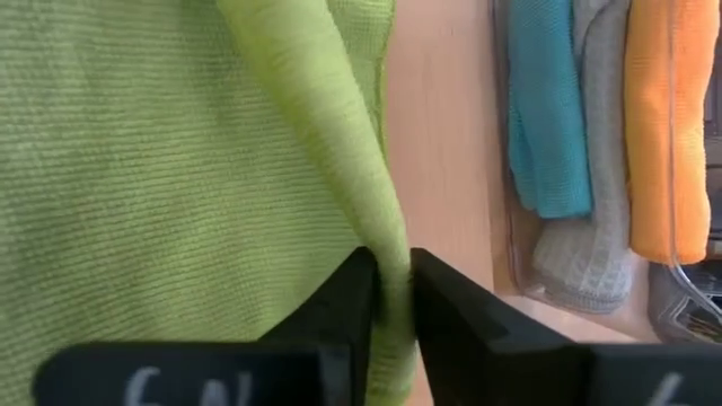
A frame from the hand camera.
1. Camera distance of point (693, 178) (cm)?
about 17.7 centimetres
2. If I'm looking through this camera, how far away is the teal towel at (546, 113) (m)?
about 0.200 metres
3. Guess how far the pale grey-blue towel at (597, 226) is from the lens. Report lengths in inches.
about 7.8 inches
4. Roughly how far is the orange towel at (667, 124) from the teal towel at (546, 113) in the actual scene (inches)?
about 2.1 inches
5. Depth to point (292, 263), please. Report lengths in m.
about 0.140 metres
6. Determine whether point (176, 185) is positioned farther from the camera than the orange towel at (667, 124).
no
